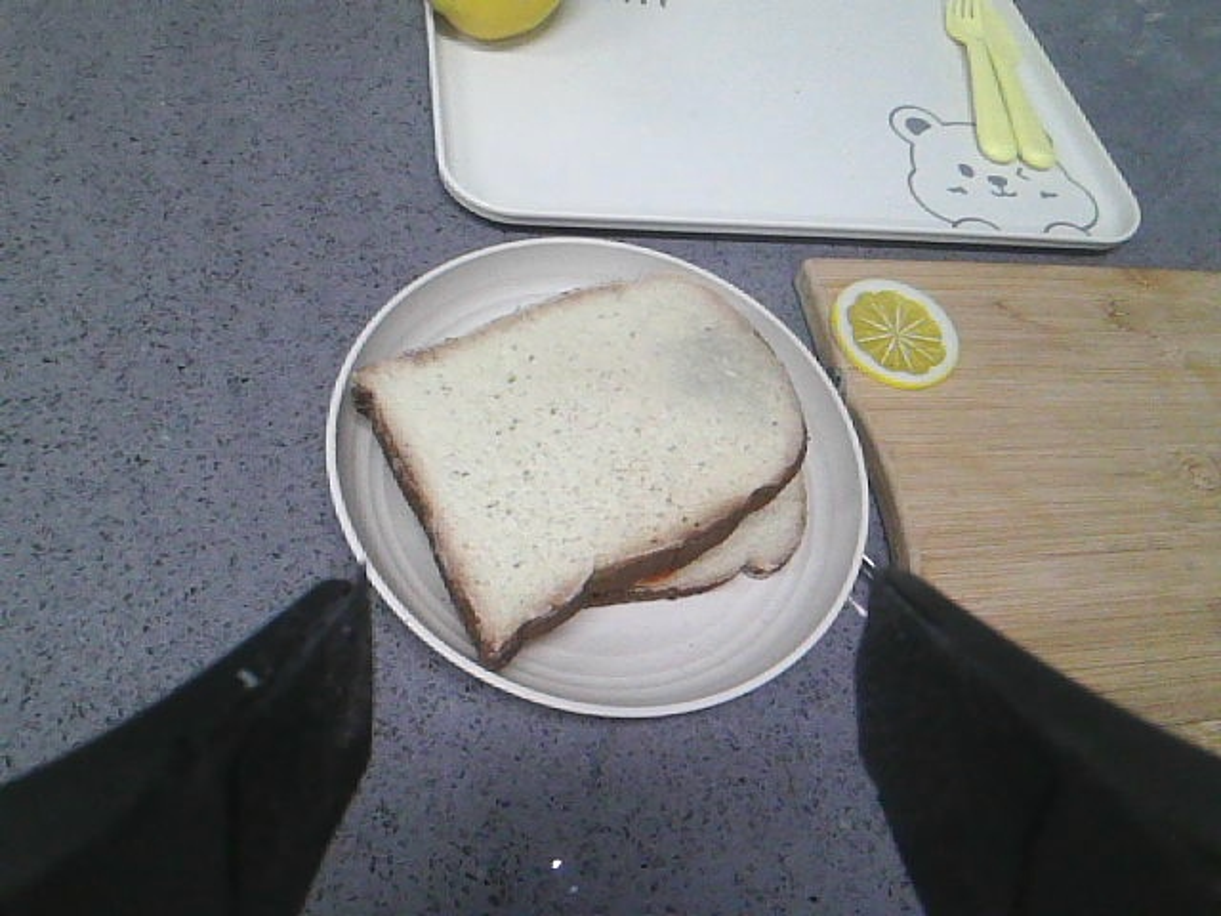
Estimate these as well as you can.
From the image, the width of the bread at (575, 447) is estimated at 13.7 centimetres.
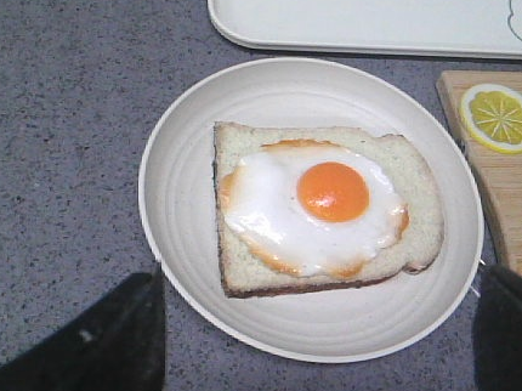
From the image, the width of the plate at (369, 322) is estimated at 19.4 centimetres.
